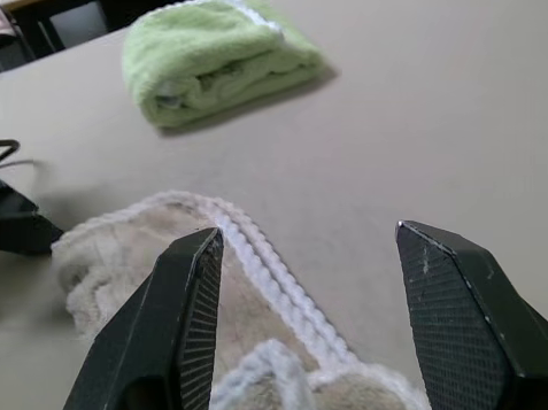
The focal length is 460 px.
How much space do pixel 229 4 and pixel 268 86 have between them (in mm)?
107

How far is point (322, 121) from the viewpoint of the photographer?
352mm

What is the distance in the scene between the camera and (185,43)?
0.373 meters

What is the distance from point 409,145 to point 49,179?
0.278m

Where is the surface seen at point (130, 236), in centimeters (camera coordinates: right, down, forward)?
(-8.2, 1.8, 25.9)

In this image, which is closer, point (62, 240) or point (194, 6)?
point (62, 240)

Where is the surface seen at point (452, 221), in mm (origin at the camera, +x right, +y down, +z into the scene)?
(98, 9, 250)

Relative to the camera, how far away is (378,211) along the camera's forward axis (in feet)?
0.876

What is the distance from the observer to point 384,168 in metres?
0.295

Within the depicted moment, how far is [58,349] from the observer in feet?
0.765

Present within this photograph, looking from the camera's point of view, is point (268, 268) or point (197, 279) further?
point (268, 268)

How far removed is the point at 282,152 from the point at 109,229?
13.3 centimetres

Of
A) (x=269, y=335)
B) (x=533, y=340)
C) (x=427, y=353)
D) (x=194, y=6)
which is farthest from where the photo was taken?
(x=194, y=6)

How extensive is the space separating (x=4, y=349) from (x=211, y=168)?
0.172 meters

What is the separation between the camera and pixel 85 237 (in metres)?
0.262

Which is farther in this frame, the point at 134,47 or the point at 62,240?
the point at 134,47

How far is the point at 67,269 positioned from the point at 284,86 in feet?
0.773

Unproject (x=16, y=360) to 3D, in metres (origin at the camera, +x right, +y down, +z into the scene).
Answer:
(-0.135, 0.082, 0.235)

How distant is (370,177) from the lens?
0.954 feet

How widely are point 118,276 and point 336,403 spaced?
0.134 metres

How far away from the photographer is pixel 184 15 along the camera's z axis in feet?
1.375

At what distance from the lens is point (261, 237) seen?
0.263 m

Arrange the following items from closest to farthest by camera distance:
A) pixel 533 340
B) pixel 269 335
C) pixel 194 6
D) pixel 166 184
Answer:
pixel 533 340, pixel 269 335, pixel 166 184, pixel 194 6
